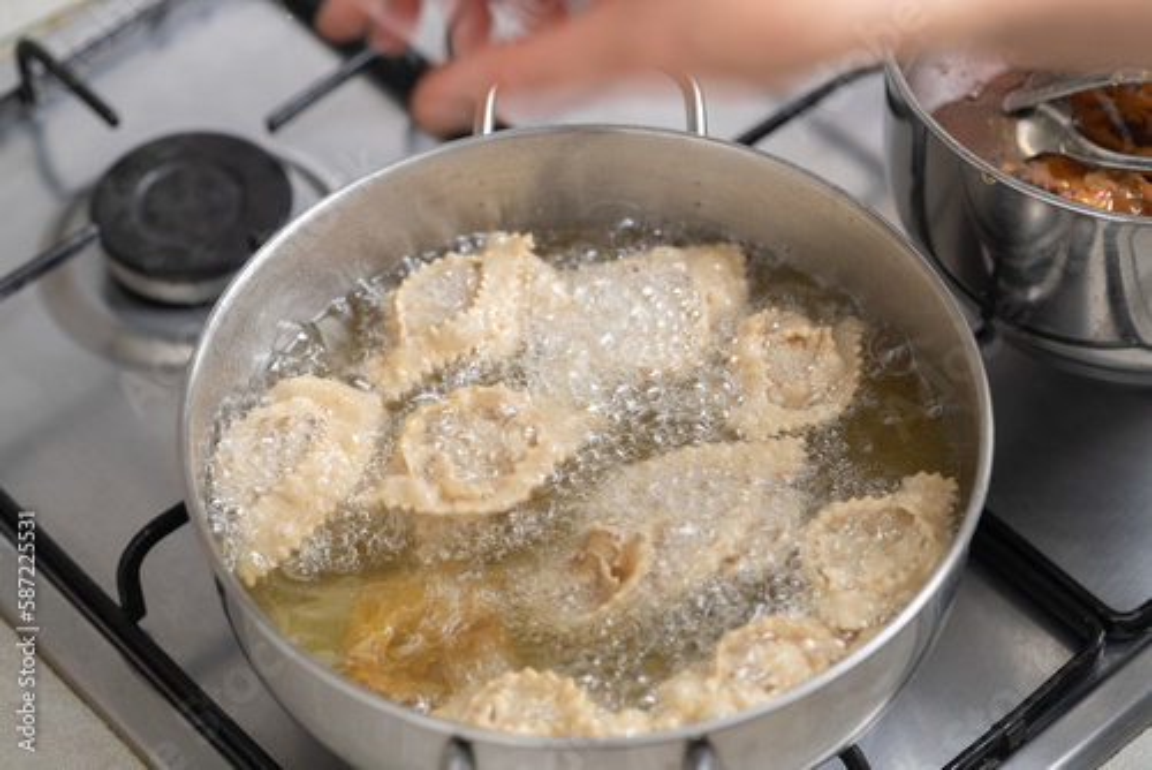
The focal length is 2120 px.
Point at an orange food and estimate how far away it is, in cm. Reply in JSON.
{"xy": [425, 637], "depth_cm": 72.4}
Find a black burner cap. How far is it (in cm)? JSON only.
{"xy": [190, 213], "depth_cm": 89.6}
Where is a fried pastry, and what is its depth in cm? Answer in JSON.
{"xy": [680, 529], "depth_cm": 74.2}
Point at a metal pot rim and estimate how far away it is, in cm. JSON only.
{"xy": [634, 741], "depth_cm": 62.3}
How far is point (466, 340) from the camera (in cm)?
80.4
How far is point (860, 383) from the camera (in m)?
0.79
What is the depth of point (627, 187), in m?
0.84
